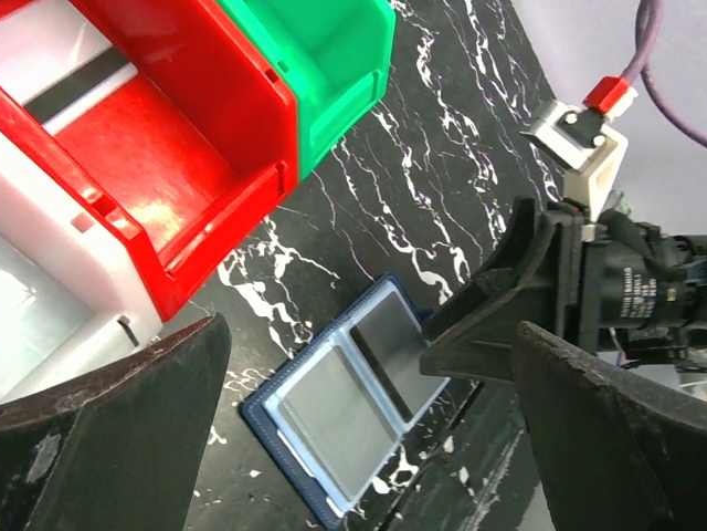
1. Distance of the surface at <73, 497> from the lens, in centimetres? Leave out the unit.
7.5
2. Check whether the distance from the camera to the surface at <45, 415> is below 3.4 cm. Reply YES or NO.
NO
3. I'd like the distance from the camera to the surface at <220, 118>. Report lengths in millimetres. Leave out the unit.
286
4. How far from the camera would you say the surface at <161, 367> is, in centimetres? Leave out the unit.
10.6
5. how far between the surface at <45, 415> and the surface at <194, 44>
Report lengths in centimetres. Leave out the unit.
23.1
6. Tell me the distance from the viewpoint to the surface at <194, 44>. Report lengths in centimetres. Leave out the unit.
25.5
